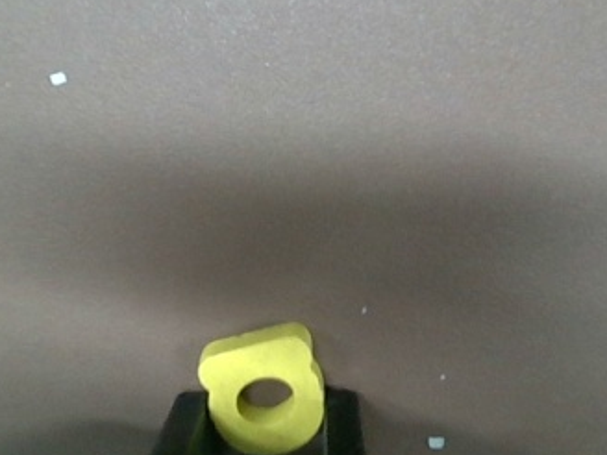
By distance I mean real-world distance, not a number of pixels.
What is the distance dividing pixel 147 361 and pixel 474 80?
0.300 ft

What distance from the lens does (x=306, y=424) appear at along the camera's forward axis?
15.4cm

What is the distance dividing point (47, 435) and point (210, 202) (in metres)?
0.065

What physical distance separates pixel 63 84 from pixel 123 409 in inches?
2.82

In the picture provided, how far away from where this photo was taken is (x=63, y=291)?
15.5 centimetres

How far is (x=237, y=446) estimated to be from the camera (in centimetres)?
15.6

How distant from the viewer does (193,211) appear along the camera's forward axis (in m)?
0.151

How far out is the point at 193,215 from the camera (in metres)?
0.151

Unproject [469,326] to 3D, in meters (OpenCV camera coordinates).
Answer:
(0.035, 0.021, 0.155)

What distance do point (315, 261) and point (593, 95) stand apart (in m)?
0.067

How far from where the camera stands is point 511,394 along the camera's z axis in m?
0.159

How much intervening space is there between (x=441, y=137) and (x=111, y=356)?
84mm

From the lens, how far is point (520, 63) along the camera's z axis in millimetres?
142

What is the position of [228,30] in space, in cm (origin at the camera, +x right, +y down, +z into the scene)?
(-1.5, -4.0, 14.2)

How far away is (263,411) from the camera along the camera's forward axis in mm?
158

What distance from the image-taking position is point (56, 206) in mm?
151

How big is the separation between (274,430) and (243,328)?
2.2 centimetres

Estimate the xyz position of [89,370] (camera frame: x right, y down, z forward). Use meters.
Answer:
(-0.046, 0.031, 0.159)
